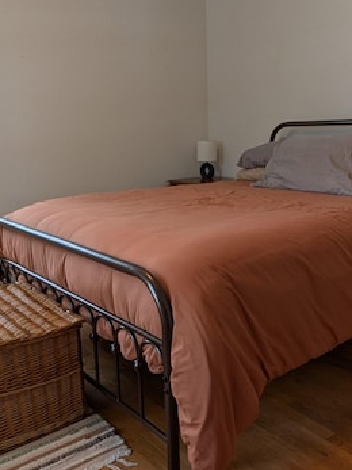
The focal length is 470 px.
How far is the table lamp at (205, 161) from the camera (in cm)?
405.5
